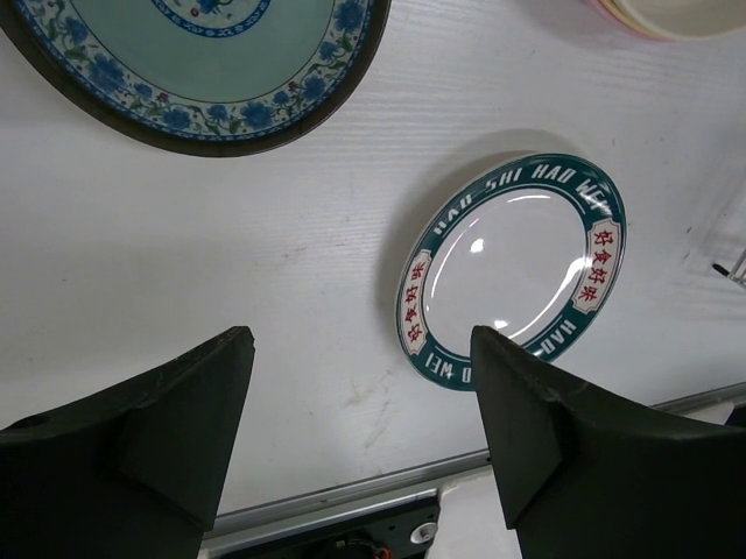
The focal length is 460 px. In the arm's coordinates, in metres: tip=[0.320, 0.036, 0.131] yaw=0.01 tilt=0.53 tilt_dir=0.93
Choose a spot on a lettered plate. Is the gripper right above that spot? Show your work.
Lettered plate: pixel (519, 256)
Where the gripper would land: (293, 222)
Gap right in the image ≈ 0.152 m
Gap up in the image ≈ -0.043 m
Image right, in the arm's axes = (cos(yaw), sin(yaw)) = (cos(0.01), sin(0.01)) = (1.000, 0.010)
Image up, in the arm's axes = (-sin(yaw), cos(yaw)) = (-0.010, 1.000)
Move = gap right * image right + gap up * image up = 0.152 * (1.000, 0.010) + (-0.043) * (-0.010, 1.000) = (0.152, -0.041) m
Target = tip + move = (0.320, 0.036) + (0.152, -0.041) = (0.472, -0.005) m
Length of the move = sqrt(0.152^2 + (-0.041)^2) = 0.157 m
Lined up (within 0.02 m)? 0.157 >= 0.02, so no
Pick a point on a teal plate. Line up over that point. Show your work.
Teal plate: pixel (218, 78)
Where the gripper would land: (293, 222)
Gap right in the image ≈ -0.028 m
Gap up in the image ≈ 0.074 m
Image right, in the arm's axes = (cos(yaw), sin(yaw)) = (cos(0.01), sin(0.01)) = (1.000, 0.010)
Image up, in the arm's axes = (-sin(yaw), cos(yaw)) = (-0.010, 1.000)
Move = gap right * image right + gap up * image up = -0.028 * (1.000, 0.010) + 0.074 * (-0.010, 1.000) = (-0.029, 0.074) m
Target = tip + move = (0.320, 0.036) + (-0.029, 0.074) = (0.291, 0.110) m
Length of the move = sqrt((-0.029)^2 + 0.074^2) = 0.079 m
Lined up before moving (within 0.02 m)? 0.079 >= 0.02, so no
